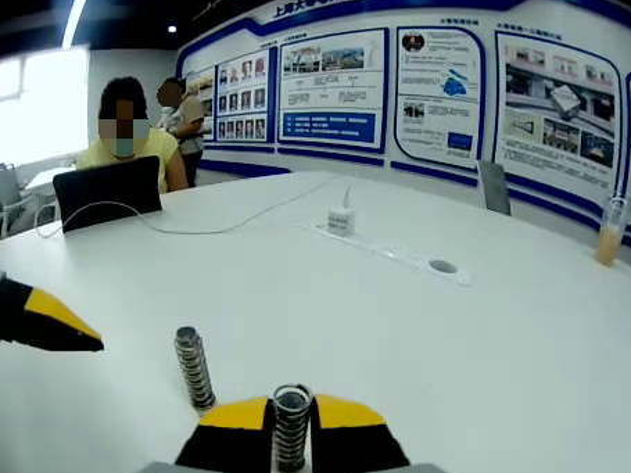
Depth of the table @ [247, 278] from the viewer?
31.6 cm.
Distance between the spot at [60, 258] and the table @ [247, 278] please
31.3 cm.
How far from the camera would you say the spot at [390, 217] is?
60.4 cm.
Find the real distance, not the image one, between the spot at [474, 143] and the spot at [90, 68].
499.1 cm.
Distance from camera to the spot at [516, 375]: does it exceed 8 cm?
Yes.
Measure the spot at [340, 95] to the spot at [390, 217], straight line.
207.8 cm.
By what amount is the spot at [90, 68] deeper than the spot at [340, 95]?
57.8 cm.
